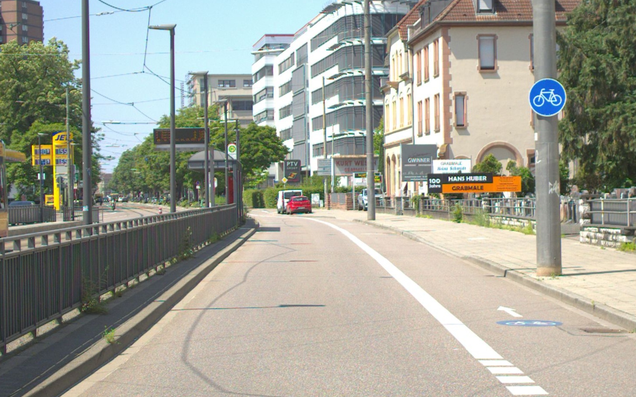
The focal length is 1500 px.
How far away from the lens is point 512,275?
26.6 m

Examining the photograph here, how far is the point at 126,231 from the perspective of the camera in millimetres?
19363

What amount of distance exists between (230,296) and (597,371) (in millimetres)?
9853

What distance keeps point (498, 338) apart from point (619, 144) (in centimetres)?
3444

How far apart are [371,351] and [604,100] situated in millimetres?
35752

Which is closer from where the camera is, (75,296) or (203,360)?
(203,360)

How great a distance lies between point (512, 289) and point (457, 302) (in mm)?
2782

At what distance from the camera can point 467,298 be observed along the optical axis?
69.7 feet

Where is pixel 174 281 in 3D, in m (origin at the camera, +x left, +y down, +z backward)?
(2.18, 1.25, -22.82)

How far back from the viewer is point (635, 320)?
54.0 ft

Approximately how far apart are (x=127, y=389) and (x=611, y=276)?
46.3 feet

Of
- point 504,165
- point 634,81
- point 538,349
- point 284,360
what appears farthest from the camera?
point 504,165

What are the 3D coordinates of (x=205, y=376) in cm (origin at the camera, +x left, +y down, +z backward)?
(90, 141, -1194)

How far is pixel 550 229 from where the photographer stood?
41800 millimetres

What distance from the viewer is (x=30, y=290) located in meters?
12.9

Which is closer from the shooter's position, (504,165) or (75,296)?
(75,296)

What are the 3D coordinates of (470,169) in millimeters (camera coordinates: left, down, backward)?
(-8006, -1542, -78593)

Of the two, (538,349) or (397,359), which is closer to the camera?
(397,359)

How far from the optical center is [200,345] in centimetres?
1462

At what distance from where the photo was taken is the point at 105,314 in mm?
16613

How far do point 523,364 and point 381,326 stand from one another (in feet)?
12.9

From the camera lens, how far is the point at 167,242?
24.8 meters

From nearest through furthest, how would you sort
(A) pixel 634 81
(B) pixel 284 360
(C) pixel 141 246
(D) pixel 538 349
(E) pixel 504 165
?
(B) pixel 284 360
(D) pixel 538 349
(C) pixel 141 246
(A) pixel 634 81
(E) pixel 504 165
